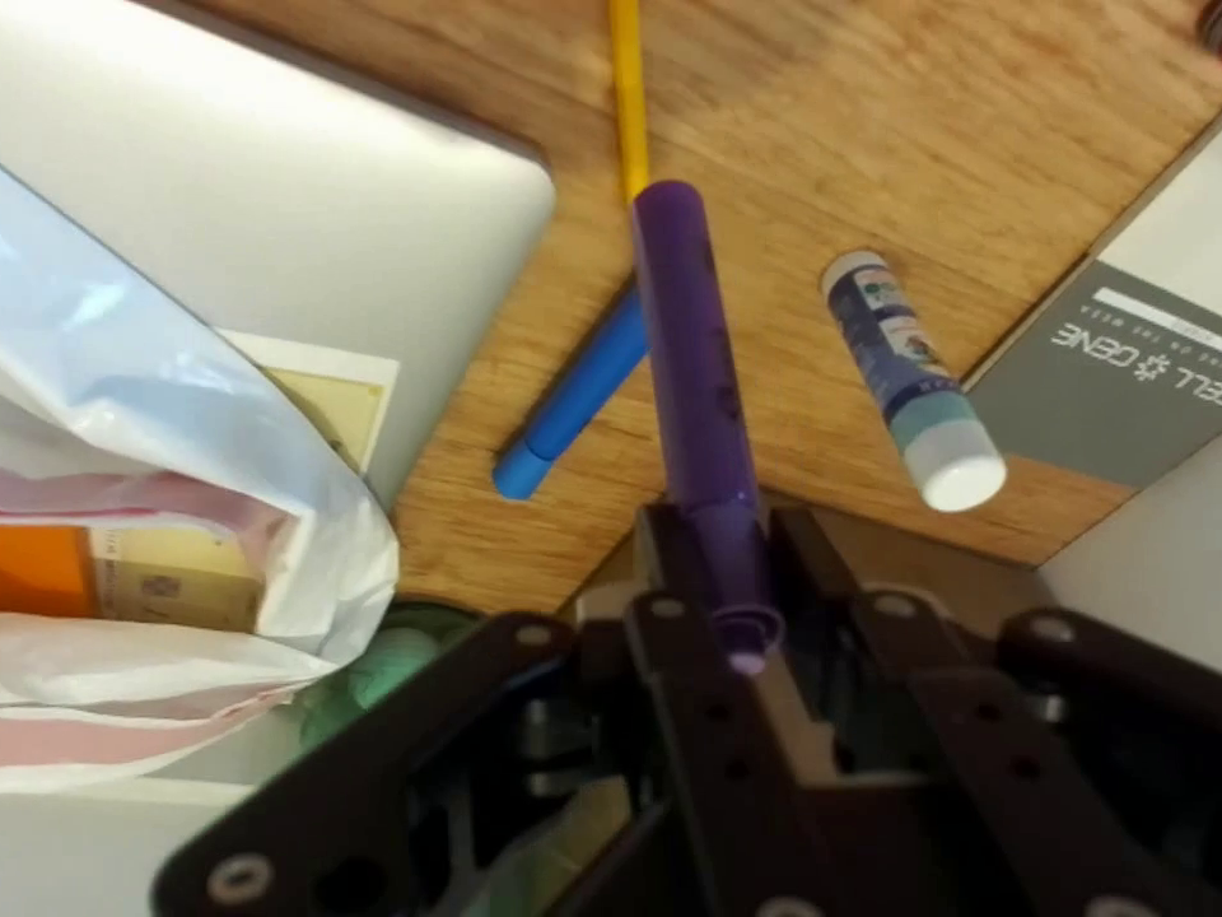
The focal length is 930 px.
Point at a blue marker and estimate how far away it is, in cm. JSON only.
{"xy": [605, 364], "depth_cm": 31.3}
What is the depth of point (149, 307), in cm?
25.5
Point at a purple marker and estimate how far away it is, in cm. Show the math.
Location: (695, 380)
Edge pixels: (661, 436), (743, 421)
Size in the image = √((743 − 661)² + (436 − 421)²) = 83 px
Actual size ≈ 1.5 cm
Distance from the camera = focal length × actual size ÷ size in the image = 930 × 1.5 ÷ 83 = 16.8 cm
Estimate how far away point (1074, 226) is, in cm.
31.3
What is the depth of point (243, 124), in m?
0.24
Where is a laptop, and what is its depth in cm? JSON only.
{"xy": [332, 214], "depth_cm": 25.8}
